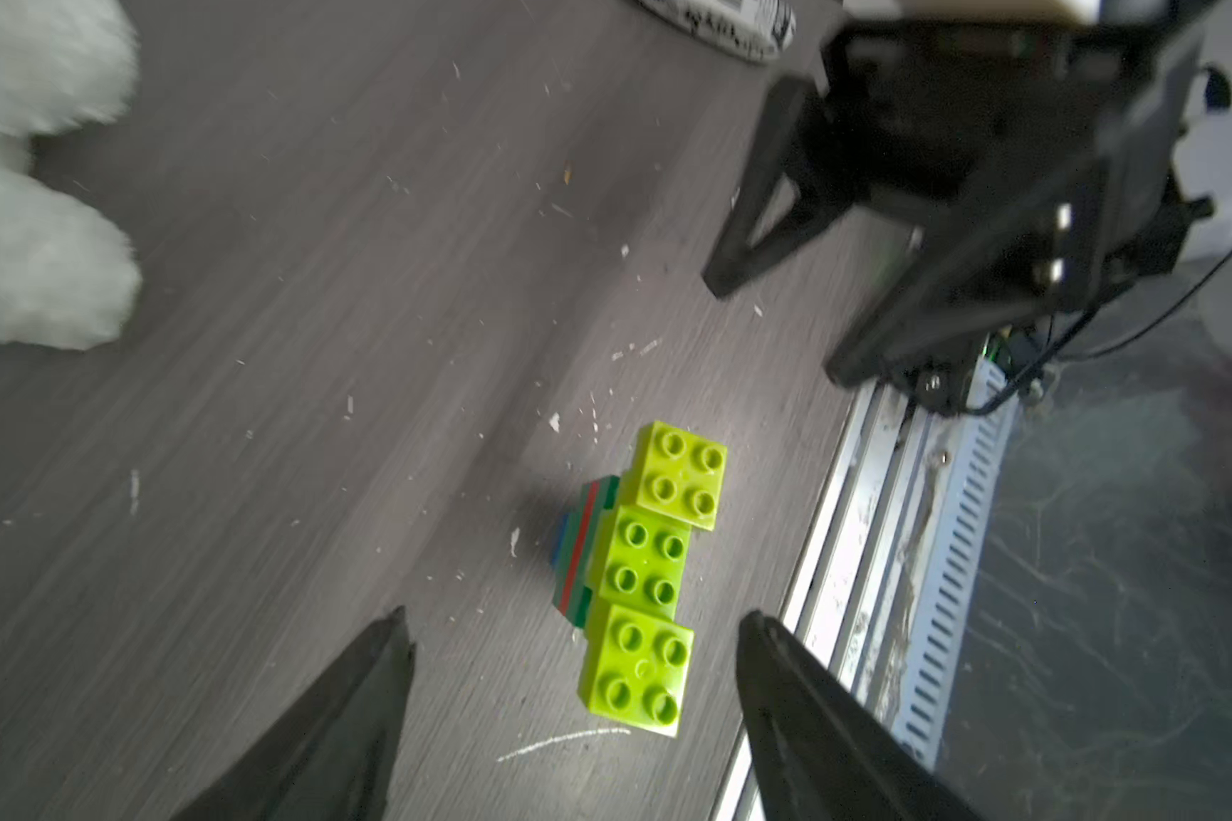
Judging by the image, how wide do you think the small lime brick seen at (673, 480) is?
about 1.3 inches
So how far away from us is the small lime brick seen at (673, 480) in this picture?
about 6.8 inches
